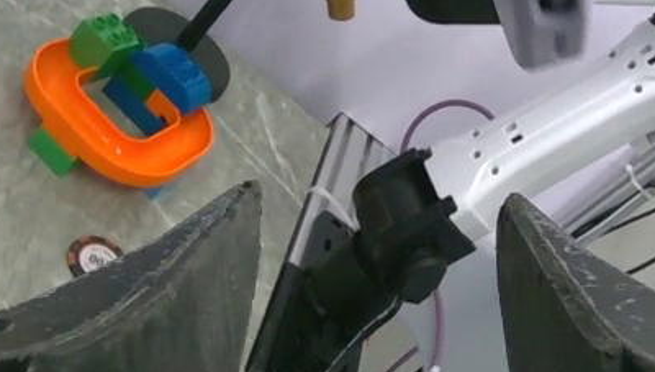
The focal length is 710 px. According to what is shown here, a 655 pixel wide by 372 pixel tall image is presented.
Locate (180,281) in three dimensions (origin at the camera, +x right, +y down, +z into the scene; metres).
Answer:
(-0.020, 0.013, 0.102)

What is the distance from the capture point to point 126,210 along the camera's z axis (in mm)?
516

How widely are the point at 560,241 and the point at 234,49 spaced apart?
711mm

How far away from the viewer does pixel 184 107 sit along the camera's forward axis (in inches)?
21.88

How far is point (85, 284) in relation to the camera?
0.098m

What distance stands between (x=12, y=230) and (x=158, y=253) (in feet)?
1.230

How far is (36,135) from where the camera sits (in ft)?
1.609

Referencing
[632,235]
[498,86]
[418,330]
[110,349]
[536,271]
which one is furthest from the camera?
[632,235]

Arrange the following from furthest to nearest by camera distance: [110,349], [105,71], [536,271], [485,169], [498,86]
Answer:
[498,86]
[105,71]
[485,169]
[536,271]
[110,349]

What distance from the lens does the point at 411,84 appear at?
782 mm

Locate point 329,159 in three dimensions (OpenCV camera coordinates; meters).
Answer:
(0.005, -0.028, 0.735)

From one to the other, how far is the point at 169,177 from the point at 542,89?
43.9 cm

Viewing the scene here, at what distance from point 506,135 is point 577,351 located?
405 millimetres

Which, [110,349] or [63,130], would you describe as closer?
[110,349]

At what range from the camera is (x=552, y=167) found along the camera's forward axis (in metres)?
0.467

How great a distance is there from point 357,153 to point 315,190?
122mm

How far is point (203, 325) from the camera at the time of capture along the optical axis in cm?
11.4

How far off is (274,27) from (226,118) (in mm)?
155

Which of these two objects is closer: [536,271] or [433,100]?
[536,271]

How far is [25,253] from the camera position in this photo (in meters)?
0.444

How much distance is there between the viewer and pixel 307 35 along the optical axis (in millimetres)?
770

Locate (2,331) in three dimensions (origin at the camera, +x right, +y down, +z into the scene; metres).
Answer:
(-0.034, 0.015, 0.080)

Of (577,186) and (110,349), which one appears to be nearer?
(110,349)
